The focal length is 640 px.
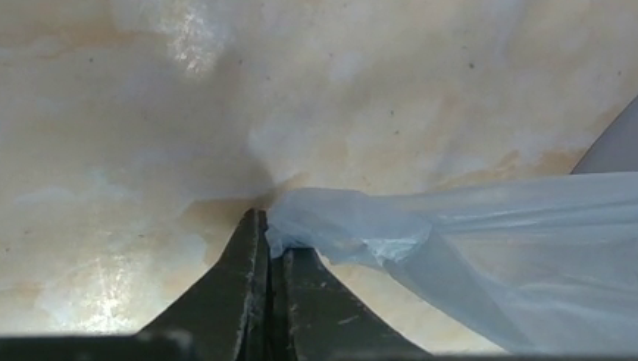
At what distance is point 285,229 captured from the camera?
141mm

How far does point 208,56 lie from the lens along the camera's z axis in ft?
0.390

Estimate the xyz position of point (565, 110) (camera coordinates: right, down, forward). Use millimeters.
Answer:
(70, -20, 187)

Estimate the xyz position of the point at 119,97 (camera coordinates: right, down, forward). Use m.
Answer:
(-0.037, -0.015, 0.115)

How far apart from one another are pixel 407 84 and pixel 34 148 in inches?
3.28

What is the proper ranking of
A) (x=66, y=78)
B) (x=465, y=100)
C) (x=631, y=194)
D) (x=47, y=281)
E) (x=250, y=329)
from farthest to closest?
1. (x=631, y=194)
2. (x=465, y=100)
3. (x=47, y=281)
4. (x=66, y=78)
5. (x=250, y=329)

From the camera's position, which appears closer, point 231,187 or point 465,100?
point 231,187

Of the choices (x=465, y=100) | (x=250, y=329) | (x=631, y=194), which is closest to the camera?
(x=250, y=329)

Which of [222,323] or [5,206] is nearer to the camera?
[222,323]

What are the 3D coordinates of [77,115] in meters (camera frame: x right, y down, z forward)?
(-0.045, -0.012, 0.113)

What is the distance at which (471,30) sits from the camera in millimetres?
149

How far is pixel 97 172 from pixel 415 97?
7.6cm

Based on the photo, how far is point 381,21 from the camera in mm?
135

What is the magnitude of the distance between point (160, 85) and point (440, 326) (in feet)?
0.483

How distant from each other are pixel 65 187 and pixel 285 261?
0.047 meters

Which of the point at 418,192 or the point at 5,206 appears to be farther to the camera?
the point at 418,192

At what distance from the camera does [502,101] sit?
0.171 metres

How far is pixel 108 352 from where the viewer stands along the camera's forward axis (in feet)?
0.109

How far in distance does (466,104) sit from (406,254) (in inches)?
1.77

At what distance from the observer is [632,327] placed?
0.659 ft

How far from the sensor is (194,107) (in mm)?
125

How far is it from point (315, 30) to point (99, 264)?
0.069m

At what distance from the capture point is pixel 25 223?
0.122 m
